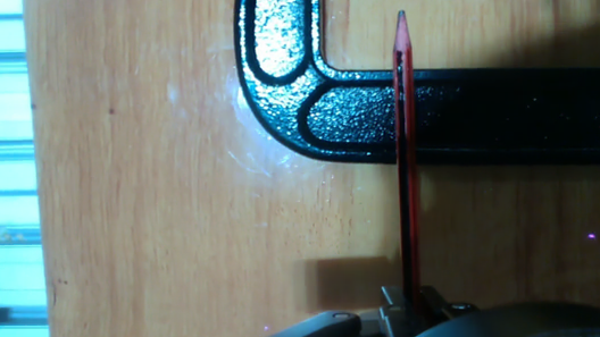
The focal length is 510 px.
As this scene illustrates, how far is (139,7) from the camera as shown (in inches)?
10.43

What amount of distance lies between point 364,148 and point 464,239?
0.072 meters

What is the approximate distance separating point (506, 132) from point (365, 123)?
68 mm

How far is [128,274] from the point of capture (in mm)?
276

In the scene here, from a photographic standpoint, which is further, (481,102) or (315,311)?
(315,311)

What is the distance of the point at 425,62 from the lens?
25.6cm

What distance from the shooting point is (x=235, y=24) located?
245mm

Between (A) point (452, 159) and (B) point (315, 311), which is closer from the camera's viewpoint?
(A) point (452, 159)

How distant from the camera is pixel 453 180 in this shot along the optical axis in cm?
25.9

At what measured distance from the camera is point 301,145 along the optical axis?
251 millimetres

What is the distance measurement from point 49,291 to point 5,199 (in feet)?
0.177

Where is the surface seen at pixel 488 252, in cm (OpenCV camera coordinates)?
(9.7, 4.3, 26.0)

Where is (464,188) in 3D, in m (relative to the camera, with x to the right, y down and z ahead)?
(0.084, 0.010, 0.259)

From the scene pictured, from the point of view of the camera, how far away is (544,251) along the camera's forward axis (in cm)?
25.8

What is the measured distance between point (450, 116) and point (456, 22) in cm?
4.8

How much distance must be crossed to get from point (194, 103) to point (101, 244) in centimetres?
9.0

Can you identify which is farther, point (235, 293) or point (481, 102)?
point (235, 293)

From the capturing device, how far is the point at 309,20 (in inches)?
9.59

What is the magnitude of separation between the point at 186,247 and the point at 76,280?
62mm

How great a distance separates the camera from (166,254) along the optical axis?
0.273m

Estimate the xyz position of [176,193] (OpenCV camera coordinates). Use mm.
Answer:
(-64, 13, 270)
